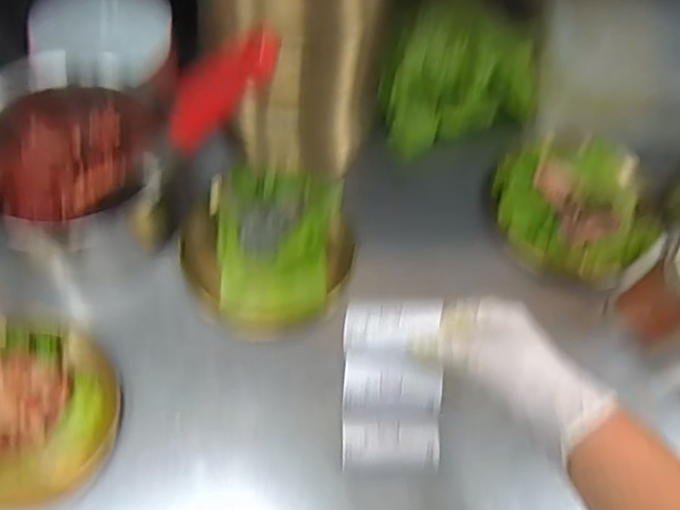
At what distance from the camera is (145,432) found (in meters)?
0.506

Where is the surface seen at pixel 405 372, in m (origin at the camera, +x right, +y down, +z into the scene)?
(0.052, 0.096, 0.504)

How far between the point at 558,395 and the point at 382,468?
0.552 feet

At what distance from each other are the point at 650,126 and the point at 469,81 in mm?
199

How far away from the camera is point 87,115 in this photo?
581 mm

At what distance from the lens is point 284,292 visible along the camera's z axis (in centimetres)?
57.3

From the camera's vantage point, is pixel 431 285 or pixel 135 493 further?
pixel 431 285

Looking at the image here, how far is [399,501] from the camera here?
49.6cm

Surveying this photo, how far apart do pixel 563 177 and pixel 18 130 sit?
1.749 feet

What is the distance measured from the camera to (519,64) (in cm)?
67.5

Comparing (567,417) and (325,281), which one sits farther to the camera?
(325,281)

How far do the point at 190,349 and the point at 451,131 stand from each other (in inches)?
13.88

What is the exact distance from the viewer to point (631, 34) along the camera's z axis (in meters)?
0.693

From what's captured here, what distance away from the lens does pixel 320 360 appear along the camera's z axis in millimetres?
544

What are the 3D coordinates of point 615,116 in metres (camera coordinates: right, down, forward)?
(0.290, -0.146, 0.693)

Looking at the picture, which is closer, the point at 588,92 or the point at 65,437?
the point at 65,437

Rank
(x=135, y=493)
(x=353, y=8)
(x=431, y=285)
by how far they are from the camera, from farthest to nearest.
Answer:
1. (x=431, y=285)
2. (x=353, y=8)
3. (x=135, y=493)

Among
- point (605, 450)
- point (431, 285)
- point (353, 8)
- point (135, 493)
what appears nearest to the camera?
point (605, 450)

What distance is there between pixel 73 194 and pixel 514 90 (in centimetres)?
45.2

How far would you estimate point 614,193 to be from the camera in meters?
0.660

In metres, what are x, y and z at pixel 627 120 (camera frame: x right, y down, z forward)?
(0.303, -0.141, 0.692)

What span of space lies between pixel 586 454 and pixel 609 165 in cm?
38.5

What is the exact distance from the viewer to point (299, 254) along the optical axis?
59.4 cm
